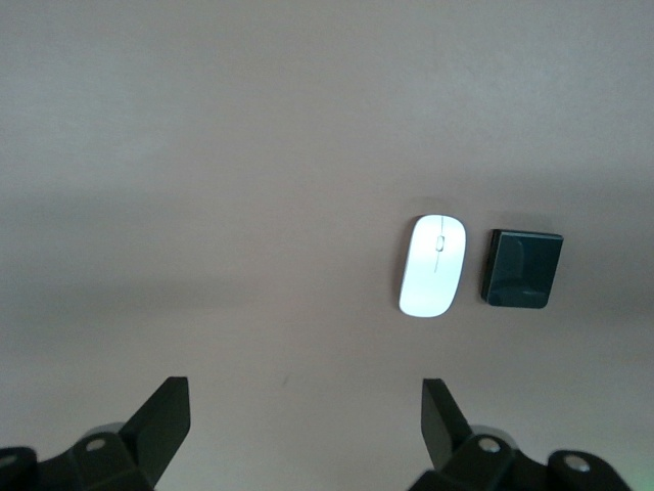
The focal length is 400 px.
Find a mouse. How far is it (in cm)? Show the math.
Position in the image: (436, 246)
Edges: (424, 316), (443, 214)
Apparent span = sqrt((443 - 424)^2 + (316 - 214)^2) = 104 px
Physical span ≈ 11.0 cm
Distance from the camera = focal length * physical span / apparent span = 400 * 11.0 / 104 = 42.3 cm
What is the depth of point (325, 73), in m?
0.372
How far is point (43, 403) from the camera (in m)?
0.438
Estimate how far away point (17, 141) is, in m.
0.367
